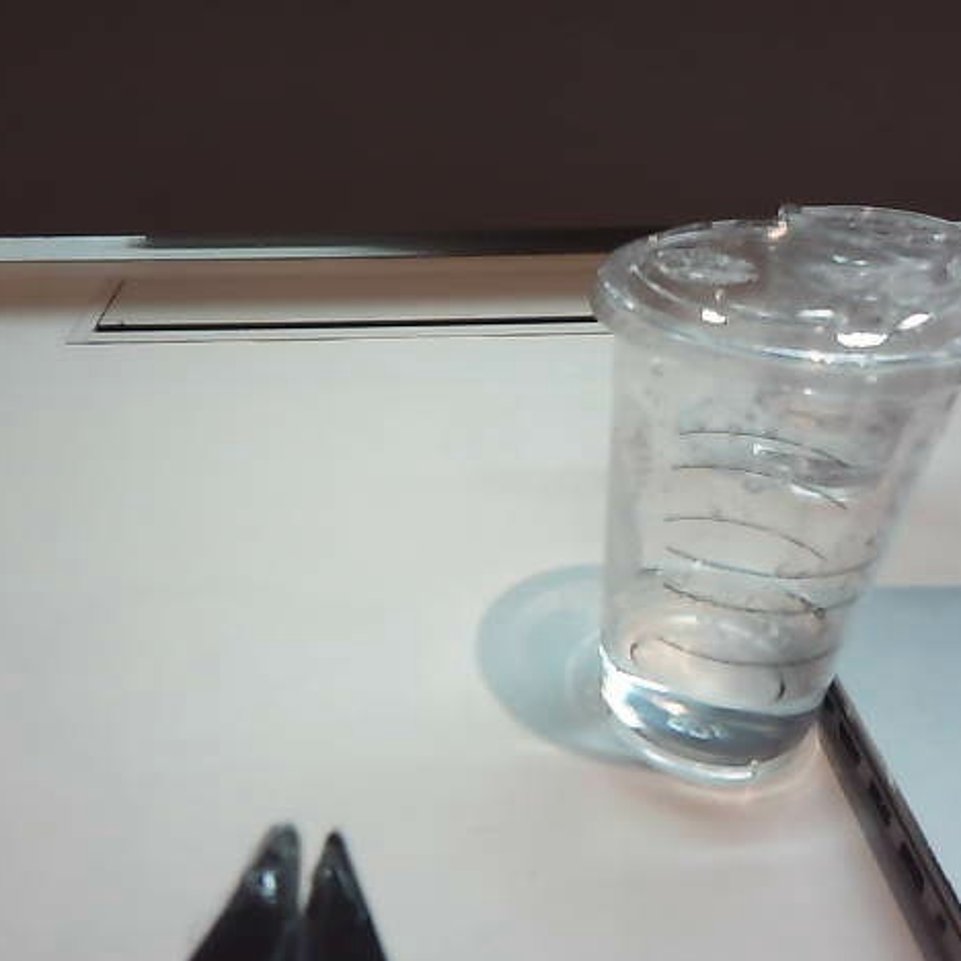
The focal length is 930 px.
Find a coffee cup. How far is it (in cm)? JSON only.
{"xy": [785, 475], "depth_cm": 22.2}
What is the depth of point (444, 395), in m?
0.511
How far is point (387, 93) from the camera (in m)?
0.618
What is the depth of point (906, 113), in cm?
63.9
